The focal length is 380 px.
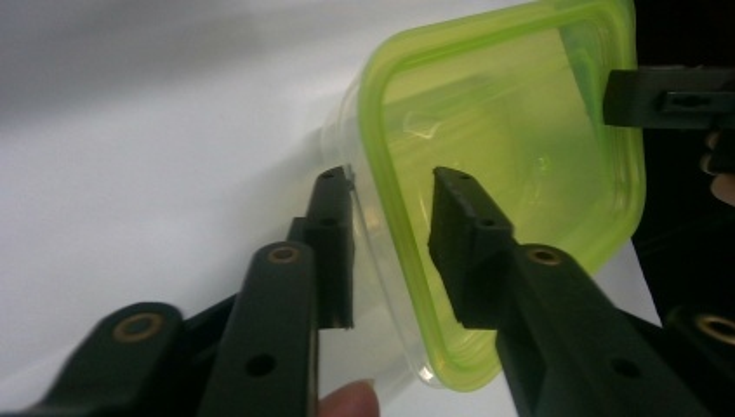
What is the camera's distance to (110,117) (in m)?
0.115

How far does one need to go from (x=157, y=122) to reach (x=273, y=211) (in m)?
0.048

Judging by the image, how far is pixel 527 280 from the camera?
70 millimetres

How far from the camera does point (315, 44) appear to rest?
15.5 cm

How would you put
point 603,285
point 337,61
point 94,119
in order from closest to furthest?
point 94,119 < point 337,61 < point 603,285

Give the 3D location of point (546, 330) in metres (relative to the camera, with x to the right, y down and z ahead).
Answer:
(0.029, 0.020, 0.060)

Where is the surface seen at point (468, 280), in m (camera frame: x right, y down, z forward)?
(0.023, 0.016, 0.085)

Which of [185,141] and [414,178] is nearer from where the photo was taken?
[185,141]

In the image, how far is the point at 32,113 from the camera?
0.106 meters

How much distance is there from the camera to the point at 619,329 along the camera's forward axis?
57mm

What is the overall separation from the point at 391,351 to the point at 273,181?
0.284ft

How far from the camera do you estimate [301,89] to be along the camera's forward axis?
0.492ft

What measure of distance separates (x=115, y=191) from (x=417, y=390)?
0.460ft

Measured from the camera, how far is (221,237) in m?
0.129

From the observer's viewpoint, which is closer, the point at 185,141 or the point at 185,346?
the point at 185,346

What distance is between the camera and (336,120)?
0.511ft

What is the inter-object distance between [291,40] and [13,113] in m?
0.091
